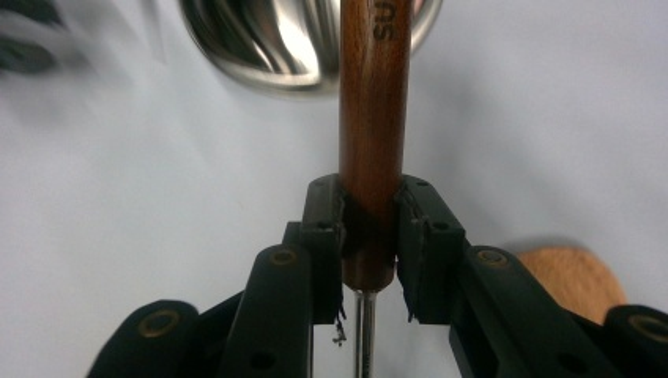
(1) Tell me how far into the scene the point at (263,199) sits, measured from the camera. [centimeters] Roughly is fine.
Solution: 18 centimeters from the camera.
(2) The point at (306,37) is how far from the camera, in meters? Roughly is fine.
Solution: That's 0.17 meters.
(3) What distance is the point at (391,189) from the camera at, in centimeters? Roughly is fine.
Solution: Estimated at 9 centimeters.
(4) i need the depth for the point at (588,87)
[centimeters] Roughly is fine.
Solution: Roughly 17 centimeters.
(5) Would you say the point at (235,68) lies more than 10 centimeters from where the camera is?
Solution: yes
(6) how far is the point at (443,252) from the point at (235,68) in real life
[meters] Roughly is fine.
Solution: My estimate is 0.15 meters.
